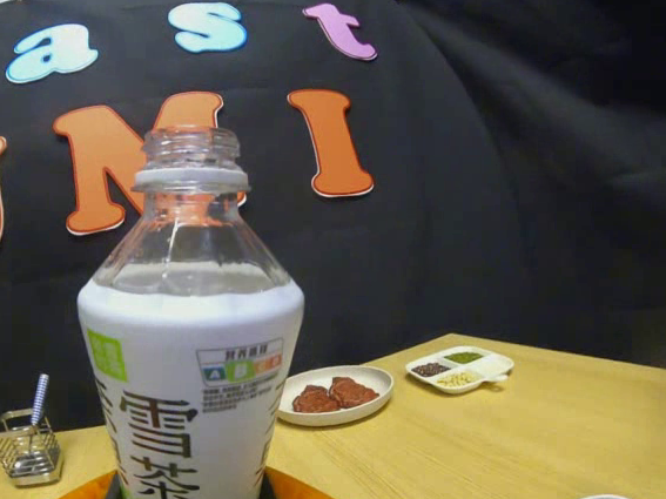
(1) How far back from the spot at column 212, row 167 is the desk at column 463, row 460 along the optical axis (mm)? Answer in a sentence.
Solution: Measured from the camera, the desk at column 463, row 460 sits behind the spot at column 212, row 167 by 246mm.
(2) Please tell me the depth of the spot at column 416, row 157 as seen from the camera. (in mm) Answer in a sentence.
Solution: In this image, the depth of the spot at column 416, row 157 is roughly 945mm.
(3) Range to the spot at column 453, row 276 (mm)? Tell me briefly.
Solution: The depth of the spot at column 453, row 276 is 936mm.
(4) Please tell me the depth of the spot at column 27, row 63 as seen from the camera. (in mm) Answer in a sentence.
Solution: The image puts the spot at column 27, row 63 at a depth of 581mm.
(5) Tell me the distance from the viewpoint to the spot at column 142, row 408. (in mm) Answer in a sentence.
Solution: From the lens, the spot at column 142, row 408 is about 73mm away.
